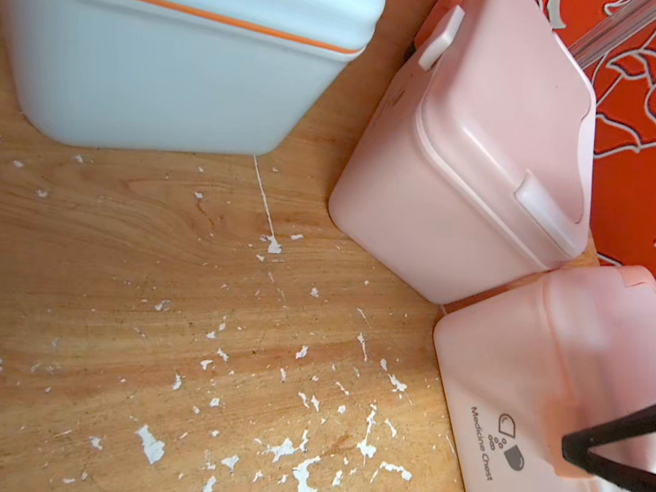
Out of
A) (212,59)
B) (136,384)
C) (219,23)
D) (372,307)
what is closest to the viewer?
(219,23)

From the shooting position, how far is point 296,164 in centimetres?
36.0

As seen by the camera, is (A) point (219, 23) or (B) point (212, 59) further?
(B) point (212, 59)

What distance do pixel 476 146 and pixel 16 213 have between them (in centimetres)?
25.0

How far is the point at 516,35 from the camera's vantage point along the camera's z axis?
30.1 cm

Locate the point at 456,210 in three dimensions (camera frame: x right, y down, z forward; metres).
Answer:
(0.088, -0.023, 0.274)

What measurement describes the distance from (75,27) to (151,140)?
0.296 feet

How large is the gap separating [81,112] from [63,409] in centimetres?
14.1

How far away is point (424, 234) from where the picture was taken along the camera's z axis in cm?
30.8

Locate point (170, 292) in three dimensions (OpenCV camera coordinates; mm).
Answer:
(-91, 28, 282)

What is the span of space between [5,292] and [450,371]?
0.951 feet

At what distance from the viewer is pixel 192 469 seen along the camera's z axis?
0.253m

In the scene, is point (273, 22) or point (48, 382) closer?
point (273, 22)

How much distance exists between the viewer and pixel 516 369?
28.3 cm

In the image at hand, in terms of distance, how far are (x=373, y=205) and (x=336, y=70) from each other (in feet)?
0.301

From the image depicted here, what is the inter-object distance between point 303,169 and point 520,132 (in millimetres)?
176

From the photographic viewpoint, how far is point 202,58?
22.7 centimetres

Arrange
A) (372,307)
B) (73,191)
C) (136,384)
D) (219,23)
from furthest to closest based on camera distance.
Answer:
(372,307), (73,191), (136,384), (219,23)

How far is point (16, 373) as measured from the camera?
0.779 feet

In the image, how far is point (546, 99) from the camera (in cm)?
29.7

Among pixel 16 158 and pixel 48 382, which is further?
pixel 16 158

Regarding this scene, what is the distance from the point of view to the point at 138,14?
7.77 inches

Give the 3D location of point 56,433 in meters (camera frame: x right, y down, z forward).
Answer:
(-0.129, 0.088, 0.235)
